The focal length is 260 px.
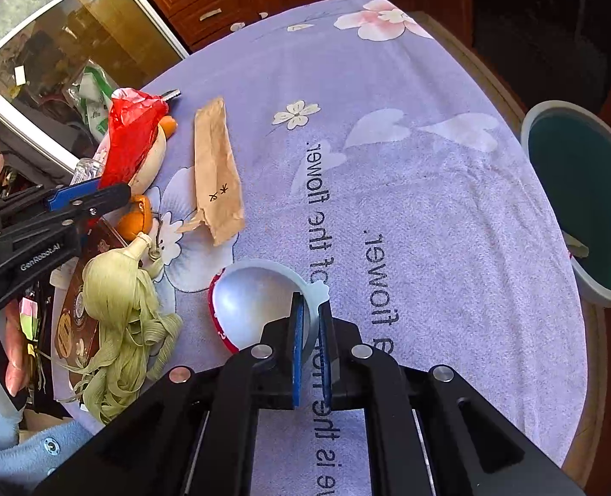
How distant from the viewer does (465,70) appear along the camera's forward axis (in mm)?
157

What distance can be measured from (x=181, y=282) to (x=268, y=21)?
0.43m

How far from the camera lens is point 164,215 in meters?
0.21

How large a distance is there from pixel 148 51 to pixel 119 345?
1.28 meters

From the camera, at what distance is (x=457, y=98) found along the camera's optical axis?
15.0cm

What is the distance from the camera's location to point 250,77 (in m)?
0.25

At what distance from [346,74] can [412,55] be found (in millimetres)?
69

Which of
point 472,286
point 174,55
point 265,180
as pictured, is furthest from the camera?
point 174,55

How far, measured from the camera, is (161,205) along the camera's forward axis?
0.707 ft

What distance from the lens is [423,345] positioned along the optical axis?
112 mm

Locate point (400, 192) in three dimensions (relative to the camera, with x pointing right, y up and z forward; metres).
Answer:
(0.055, 0.032, 0.143)

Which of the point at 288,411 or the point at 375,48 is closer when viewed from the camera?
the point at 288,411

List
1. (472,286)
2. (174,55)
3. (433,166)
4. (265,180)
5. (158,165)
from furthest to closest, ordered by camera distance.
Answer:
(174,55), (158,165), (265,180), (433,166), (472,286)

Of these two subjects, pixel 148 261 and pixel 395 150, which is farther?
pixel 148 261

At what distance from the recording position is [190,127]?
0.25 m

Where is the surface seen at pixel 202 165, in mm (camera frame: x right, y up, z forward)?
(-89, 70, 205)

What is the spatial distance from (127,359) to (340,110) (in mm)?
249

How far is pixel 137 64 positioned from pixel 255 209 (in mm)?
1132

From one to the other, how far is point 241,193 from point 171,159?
0.424 feet

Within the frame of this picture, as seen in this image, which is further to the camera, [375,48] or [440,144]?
[375,48]

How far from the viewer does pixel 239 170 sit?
0.633ft

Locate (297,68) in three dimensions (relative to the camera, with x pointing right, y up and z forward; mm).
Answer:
(-9, 181, 222)

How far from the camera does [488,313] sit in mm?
105
